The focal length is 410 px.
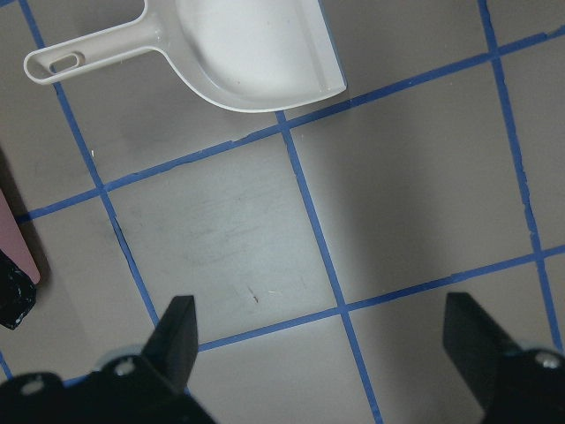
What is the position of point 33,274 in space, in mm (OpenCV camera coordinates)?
(-325, 82, 522)

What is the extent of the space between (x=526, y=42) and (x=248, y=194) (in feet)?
1.124

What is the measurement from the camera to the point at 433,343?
1.683 feet

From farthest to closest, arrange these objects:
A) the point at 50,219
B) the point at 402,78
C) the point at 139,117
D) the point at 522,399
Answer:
1. the point at 50,219
2. the point at 139,117
3. the point at 402,78
4. the point at 522,399

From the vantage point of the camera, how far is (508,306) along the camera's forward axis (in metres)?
0.496

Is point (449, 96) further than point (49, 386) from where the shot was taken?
Yes

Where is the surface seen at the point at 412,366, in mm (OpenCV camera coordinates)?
(156, 198, 522)

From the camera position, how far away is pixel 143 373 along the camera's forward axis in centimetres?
9.4

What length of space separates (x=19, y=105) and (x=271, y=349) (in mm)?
427

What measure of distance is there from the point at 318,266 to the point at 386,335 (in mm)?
123

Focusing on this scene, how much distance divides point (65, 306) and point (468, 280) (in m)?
0.511

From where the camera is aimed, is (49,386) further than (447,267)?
No

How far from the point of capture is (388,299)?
505mm

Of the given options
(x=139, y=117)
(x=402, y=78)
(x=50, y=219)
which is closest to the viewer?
(x=402, y=78)

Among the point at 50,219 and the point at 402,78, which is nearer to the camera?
the point at 402,78

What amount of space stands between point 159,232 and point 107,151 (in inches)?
4.51

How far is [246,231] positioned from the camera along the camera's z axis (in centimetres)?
50.0

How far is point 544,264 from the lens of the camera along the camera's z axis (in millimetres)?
482

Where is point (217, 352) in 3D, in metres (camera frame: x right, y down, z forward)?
(-0.094, 0.186, 0.538)

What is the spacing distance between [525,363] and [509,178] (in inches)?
16.51

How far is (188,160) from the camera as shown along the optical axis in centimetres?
48.7

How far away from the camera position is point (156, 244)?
20.17 inches

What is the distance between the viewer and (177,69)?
41.1 cm
